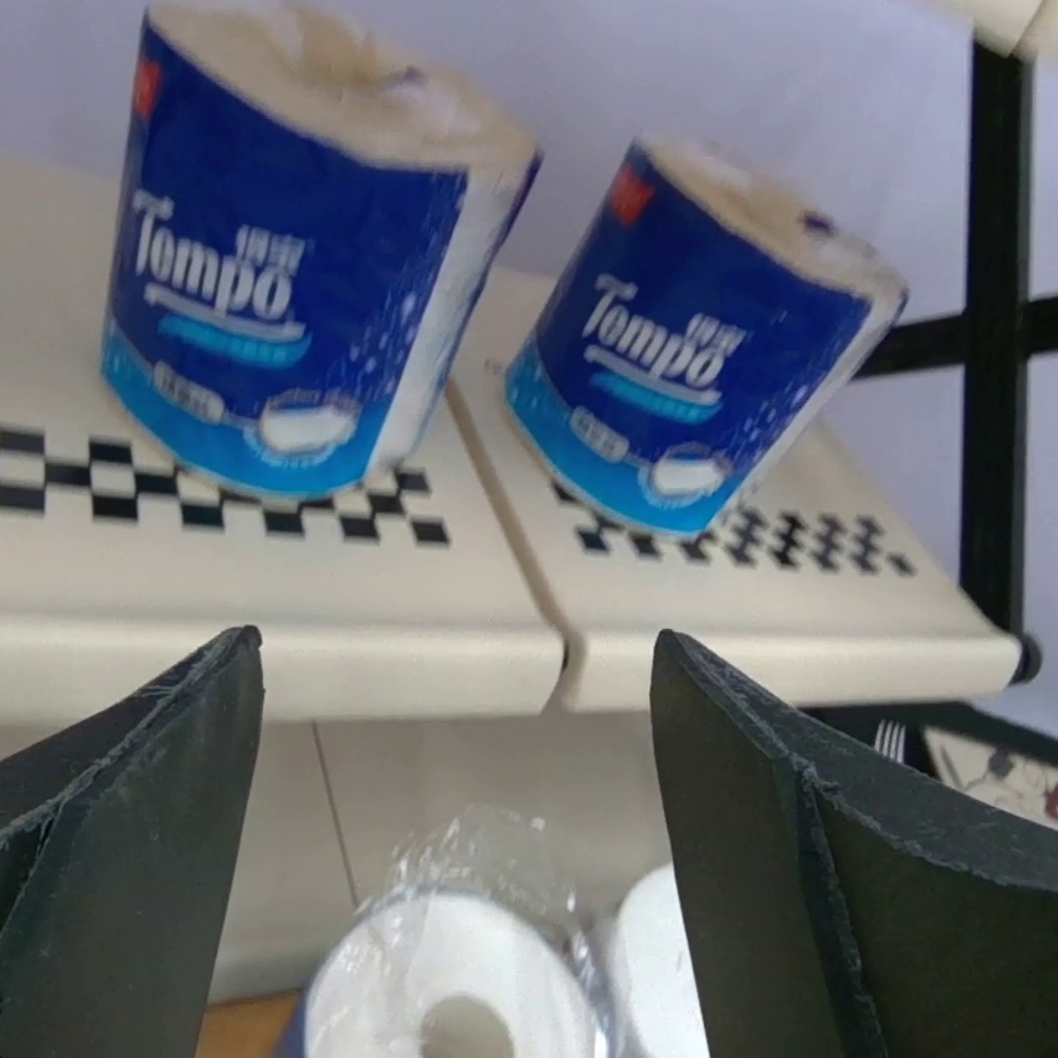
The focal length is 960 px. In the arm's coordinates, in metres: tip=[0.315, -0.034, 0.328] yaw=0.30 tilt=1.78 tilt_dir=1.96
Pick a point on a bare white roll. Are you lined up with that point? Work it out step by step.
Bare white roll: at (639, 938)
Where the gripper would land if lowered vertically: (296, 934)
Error right in the image: about 0.155 m
Error up in the image: about 0.091 m
Image right, in the arm's axes = (cos(yaw), sin(yaw)) = (cos(0.30), sin(0.30)) = (0.955, 0.296)
Image up, in the arm's axes = (-sin(yaw), cos(yaw)) = (-0.296, 0.955)
Move = error right * image right + error up * image up = 0.155 * (0.955, 0.296) + 0.091 * (-0.296, 0.955) = (0.121, 0.133) m
Target = tip + move = (0.315, -0.034) + (0.121, 0.133) = (0.436, 0.099) m
Length of the move = sqrt(0.121^2 + 0.133^2) = 0.180 m
Lined up (within 0.02 m)? 0.180 >= 0.02, so no
